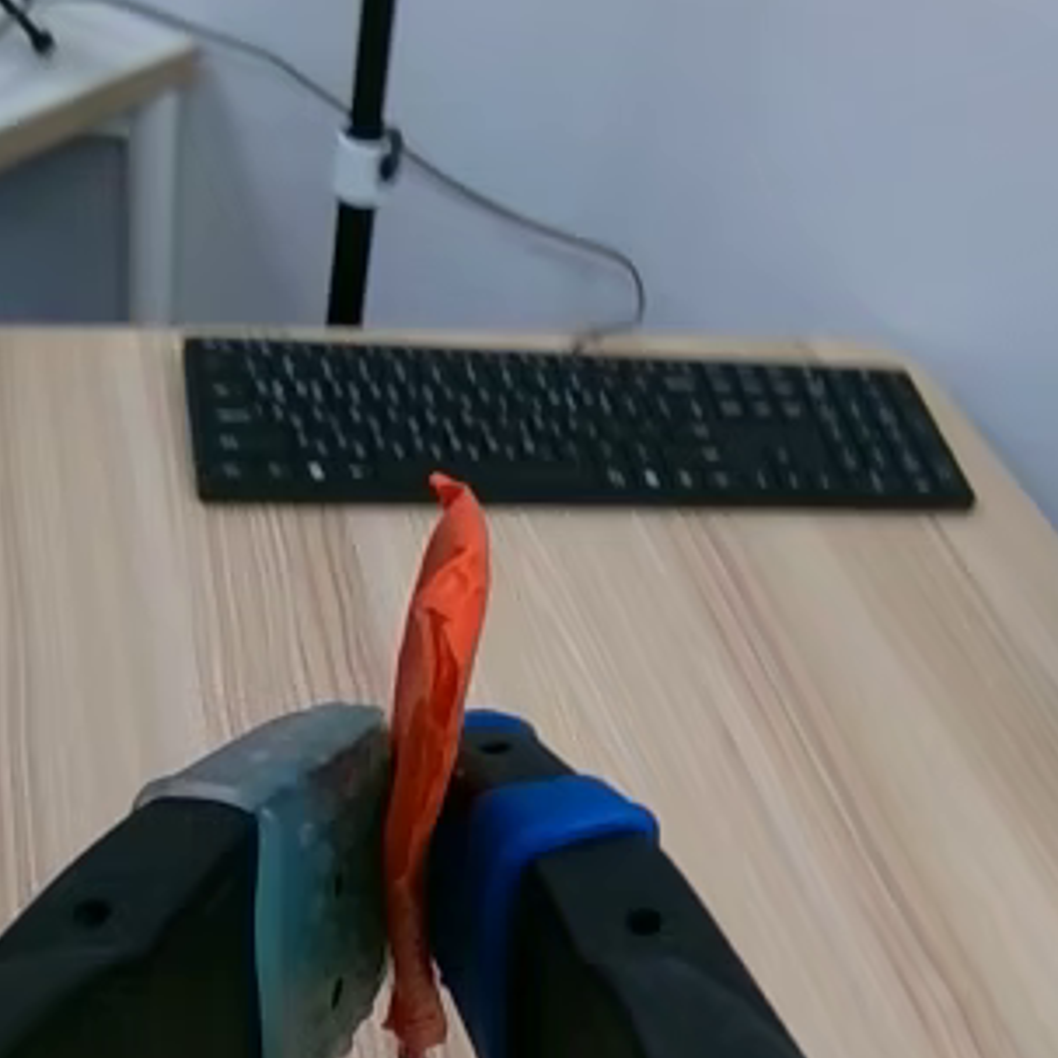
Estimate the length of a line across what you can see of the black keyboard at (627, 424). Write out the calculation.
Real size ≈ 40.5 cm
Edge pixels: (189, 420), (936, 428)
Size in pixels = sqrt((936 - 189)^2 + (428 - 420)^2) = 747 px
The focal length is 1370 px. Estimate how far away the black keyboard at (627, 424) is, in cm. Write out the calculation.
Distance = focal length * real size / size in pixels = 1370 * 40.5 / 747 = 74.3 cm
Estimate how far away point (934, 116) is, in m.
0.76
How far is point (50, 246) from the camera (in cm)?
103.4
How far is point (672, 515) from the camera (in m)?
0.69
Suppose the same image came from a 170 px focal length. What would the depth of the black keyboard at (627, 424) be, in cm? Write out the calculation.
Distance = focal length * real size / size in pixels = 170 * 40.5 / 747 = 9.2 cm
